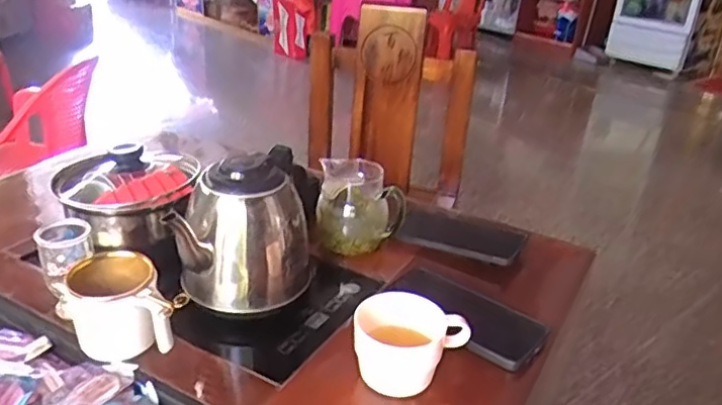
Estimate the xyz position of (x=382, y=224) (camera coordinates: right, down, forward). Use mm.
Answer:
(27, 27, 760)

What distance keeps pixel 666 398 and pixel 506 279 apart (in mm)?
1147

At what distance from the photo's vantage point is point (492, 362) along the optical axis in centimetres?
58.1

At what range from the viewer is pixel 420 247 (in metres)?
0.761

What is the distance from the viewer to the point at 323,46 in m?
1.514

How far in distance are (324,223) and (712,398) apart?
4.744ft

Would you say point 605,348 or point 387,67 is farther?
point 605,348

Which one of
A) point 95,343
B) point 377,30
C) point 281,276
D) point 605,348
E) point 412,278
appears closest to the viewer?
point 95,343

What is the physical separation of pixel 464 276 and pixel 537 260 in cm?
12.2

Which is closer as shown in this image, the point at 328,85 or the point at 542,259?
the point at 542,259

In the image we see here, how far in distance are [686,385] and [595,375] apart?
9.62 inches

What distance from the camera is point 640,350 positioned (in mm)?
1913

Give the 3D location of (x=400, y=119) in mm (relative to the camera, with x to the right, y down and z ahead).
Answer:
(97, -202, 1498)

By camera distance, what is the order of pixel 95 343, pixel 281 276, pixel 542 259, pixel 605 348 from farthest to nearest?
pixel 605 348 → pixel 542 259 → pixel 281 276 → pixel 95 343

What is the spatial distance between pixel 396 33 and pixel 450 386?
1105 mm

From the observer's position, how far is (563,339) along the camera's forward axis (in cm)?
169.0

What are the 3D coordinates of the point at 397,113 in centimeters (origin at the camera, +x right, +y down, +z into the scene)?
(9.1, -21.9, 151.4)

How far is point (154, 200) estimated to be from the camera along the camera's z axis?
673mm

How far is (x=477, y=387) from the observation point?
0.553 m

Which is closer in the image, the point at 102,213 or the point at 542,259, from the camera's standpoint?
the point at 102,213

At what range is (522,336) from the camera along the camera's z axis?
68.1 centimetres

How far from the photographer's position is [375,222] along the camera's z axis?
0.771m

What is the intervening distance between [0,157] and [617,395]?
191.0cm
